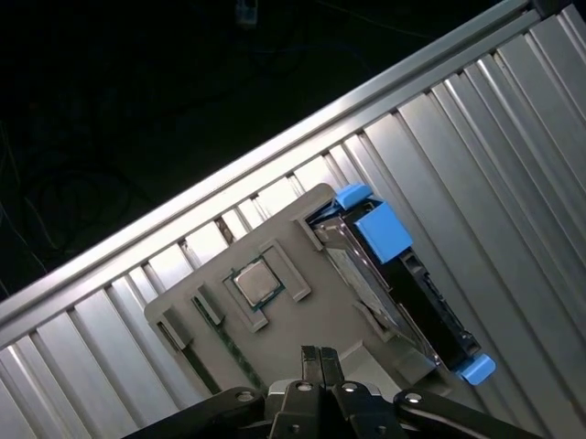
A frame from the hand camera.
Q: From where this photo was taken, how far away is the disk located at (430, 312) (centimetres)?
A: Somewhere near 18.9cm.
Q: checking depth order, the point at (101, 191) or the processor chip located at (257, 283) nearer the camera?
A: That would be the processor chip located at (257, 283).
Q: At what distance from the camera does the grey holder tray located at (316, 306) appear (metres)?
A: 0.334m from the camera.
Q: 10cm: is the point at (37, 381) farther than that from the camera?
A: yes
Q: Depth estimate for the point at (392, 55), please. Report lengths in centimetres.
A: About 120.9cm from the camera.
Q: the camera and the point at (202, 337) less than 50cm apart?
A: yes
